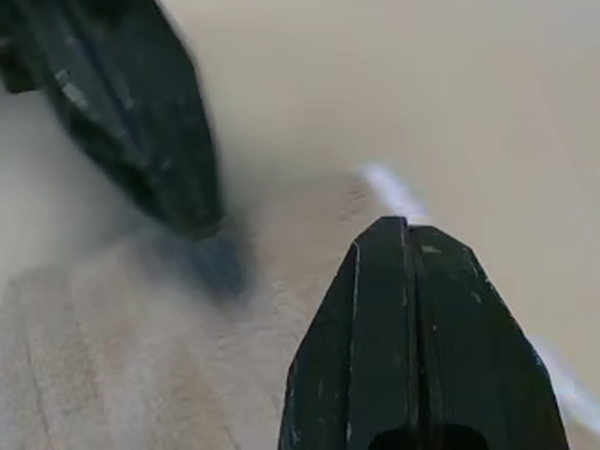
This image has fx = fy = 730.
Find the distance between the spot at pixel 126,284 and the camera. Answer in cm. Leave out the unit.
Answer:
22.5
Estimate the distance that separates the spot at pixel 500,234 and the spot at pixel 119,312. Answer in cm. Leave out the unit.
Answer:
14.3
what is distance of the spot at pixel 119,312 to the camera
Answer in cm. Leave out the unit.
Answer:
21.9
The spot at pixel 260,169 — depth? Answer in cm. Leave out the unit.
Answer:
27.4
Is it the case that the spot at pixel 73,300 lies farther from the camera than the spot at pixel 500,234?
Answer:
No
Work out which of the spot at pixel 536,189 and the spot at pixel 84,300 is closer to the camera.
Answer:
spot at pixel 84,300
